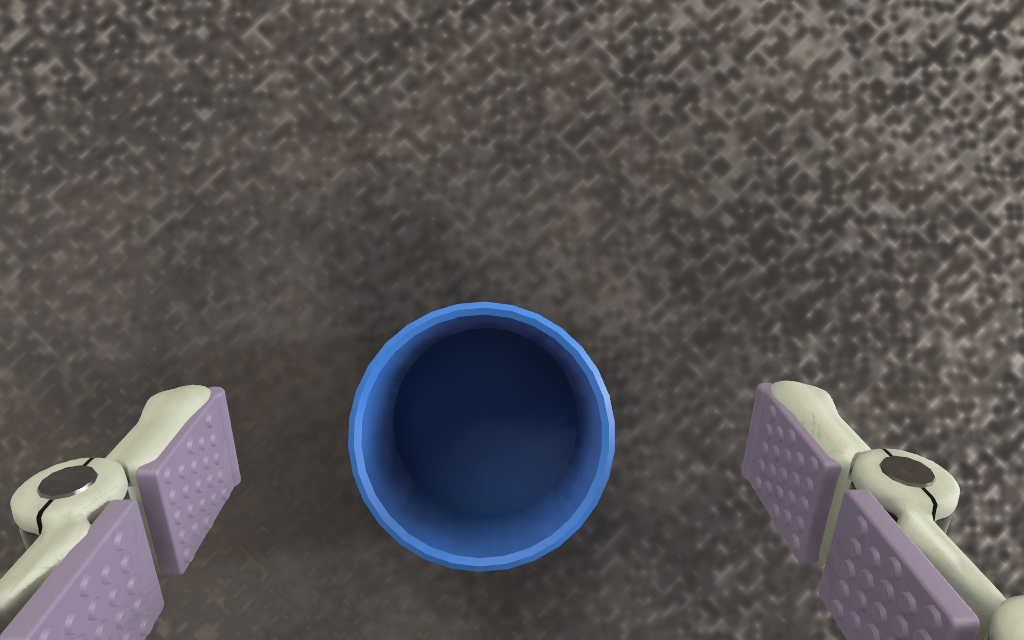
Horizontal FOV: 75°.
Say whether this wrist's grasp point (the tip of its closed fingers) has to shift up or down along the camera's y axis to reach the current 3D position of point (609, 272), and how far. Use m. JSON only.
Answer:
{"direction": "up", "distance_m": 0.038}

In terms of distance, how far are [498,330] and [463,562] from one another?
7.4 centimetres

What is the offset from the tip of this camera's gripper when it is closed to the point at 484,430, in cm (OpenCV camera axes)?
(-0.5, 1.1, 6.3)

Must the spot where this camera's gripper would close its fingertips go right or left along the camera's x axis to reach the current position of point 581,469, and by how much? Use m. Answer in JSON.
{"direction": "right", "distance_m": 0.022}

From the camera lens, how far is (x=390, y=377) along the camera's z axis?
0.175 meters

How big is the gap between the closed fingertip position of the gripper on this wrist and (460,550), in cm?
3.8

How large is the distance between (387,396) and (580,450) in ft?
0.183

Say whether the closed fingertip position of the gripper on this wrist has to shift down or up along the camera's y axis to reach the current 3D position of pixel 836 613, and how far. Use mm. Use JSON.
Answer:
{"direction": "down", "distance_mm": 24}

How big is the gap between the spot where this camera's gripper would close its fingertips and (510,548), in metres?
0.037

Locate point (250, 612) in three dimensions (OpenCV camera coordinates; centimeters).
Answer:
(-7.8, 8.7, 19.9)

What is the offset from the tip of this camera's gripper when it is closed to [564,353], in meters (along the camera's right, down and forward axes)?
(0.017, -0.014, 0.029)

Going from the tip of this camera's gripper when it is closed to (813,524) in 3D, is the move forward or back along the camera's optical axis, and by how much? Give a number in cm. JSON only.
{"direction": "back", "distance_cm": 2.3}

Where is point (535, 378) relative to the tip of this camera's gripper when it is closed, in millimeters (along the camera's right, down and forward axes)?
(11, -5, 65)

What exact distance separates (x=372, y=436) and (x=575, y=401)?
6.5cm

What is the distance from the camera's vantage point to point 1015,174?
0.703 feet

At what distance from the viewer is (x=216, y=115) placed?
21.0 centimetres

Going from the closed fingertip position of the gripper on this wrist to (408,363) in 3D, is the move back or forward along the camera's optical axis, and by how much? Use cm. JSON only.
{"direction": "forward", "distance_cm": 5.3}

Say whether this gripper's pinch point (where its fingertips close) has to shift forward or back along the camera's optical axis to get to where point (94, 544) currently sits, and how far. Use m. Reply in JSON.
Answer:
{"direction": "back", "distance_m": 0.047}

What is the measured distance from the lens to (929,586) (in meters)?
0.086

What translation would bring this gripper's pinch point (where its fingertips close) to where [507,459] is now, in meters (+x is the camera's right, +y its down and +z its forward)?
(0.002, 0.019, 0.063)
